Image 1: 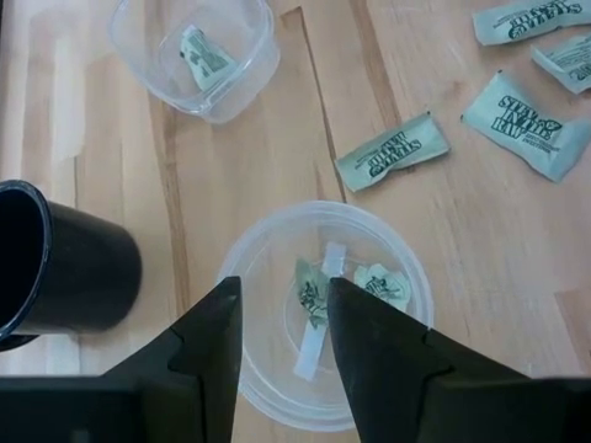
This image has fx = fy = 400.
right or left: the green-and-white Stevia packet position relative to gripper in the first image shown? right
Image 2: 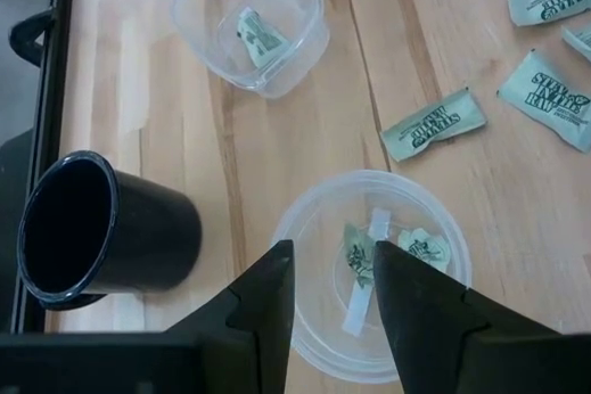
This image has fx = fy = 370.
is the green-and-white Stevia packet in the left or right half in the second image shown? right
